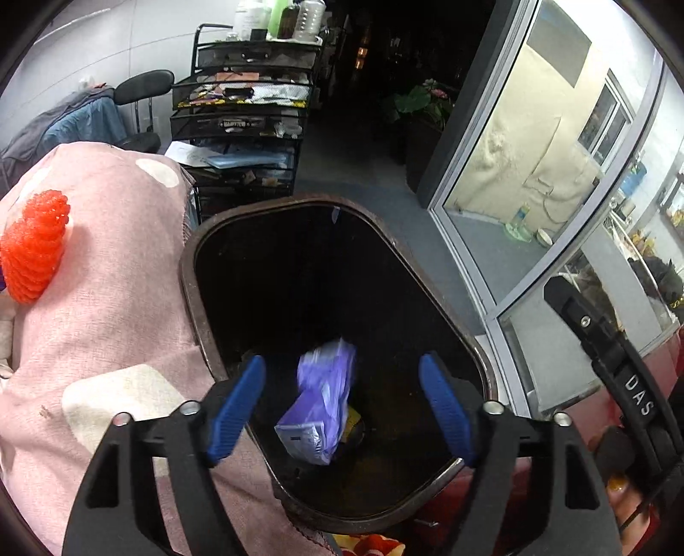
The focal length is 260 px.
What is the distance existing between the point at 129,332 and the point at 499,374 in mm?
1228

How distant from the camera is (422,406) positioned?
289mm

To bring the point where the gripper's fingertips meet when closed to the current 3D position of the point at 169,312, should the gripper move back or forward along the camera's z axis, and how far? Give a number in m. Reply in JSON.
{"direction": "forward", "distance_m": 0.026}

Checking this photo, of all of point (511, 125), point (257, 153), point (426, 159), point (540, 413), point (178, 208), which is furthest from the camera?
point (426, 159)

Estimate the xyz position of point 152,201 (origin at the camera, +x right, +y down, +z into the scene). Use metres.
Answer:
(-0.184, -0.083, 0.195)

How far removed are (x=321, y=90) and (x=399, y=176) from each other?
1725mm

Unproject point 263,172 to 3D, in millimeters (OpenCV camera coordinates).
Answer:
(-211, -304, 628)

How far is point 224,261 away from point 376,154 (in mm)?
2171

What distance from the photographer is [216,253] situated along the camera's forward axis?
0.239 meters

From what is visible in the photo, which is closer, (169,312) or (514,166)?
(169,312)

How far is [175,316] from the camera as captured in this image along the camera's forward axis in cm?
16.2

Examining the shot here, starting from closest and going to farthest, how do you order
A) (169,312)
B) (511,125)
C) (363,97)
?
1. (169,312)
2. (511,125)
3. (363,97)

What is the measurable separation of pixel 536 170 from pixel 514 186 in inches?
9.15

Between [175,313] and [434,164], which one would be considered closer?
[175,313]

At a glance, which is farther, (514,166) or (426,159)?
(426,159)

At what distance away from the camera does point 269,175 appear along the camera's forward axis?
0.632 meters

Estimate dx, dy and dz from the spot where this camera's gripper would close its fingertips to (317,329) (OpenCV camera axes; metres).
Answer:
(-0.044, 0.038, 0.318)

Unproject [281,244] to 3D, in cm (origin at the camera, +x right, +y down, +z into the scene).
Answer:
(-7.3, -5.0, 30.0)

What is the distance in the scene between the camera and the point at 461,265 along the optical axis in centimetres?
131.3

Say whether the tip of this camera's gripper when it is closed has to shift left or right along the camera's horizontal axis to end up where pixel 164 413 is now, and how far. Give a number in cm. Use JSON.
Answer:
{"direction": "left", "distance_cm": 7.3}

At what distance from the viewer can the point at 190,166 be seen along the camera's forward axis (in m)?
0.524

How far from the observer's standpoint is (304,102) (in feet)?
1.598

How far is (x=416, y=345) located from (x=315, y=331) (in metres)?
0.217

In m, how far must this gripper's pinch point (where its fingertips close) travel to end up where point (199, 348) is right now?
0.102

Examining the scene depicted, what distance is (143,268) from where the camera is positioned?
0.485 feet

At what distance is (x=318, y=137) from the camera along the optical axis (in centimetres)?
204.1

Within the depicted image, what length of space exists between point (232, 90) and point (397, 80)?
8.888 ft
